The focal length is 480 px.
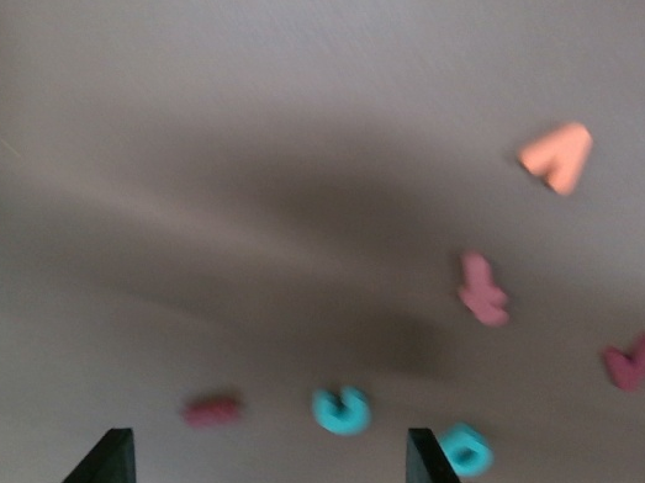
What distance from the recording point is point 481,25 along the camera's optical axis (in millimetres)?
182

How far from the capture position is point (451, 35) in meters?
0.183

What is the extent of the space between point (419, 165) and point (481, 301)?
6.6 centimetres

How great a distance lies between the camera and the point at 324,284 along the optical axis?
0.713 feet

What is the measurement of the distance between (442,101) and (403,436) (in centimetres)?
16.6

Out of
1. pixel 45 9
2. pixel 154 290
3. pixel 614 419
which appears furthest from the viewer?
pixel 614 419

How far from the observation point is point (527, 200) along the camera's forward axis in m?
0.204

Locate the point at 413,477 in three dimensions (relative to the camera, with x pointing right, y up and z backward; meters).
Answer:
(0.026, -0.068, -0.136)

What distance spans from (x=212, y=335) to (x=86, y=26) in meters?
0.141

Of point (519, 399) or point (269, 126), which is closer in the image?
point (269, 126)

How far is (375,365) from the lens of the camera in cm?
23.2

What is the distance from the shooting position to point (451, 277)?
0.709 feet

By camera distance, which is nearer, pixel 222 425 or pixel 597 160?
pixel 597 160

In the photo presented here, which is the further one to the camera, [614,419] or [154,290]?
[614,419]

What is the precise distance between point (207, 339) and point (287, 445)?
75mm

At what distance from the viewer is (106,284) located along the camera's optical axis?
0.716 feet

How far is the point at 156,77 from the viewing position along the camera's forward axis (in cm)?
18.8

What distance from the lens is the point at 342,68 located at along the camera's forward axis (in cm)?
18.7

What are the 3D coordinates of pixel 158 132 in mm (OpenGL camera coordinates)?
(-68, 45, -195)

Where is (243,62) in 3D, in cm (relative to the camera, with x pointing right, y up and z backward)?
(-3.1, 6.9, -18.6)

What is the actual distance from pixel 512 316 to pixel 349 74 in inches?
5.12

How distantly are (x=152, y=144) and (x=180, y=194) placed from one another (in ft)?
0.076

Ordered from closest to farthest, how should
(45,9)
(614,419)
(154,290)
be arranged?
(45,9) → (154,290) → (614,419)
